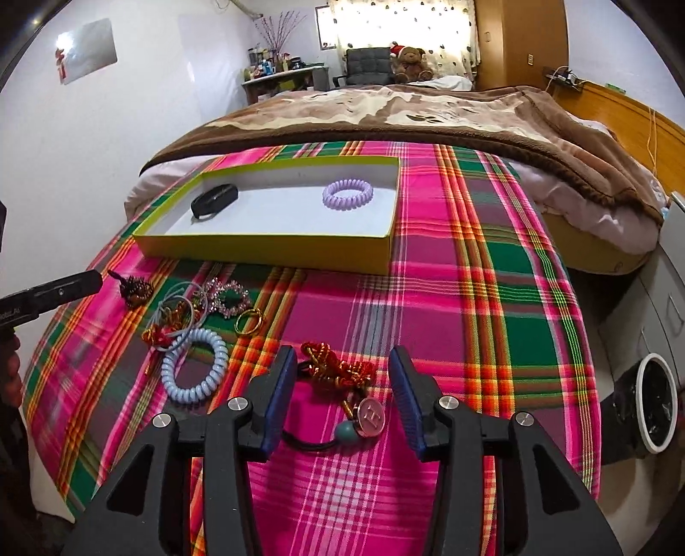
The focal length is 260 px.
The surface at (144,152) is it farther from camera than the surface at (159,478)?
Yes

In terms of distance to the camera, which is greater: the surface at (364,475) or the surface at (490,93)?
The surface at (490,93)

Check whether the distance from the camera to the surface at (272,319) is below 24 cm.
Yes

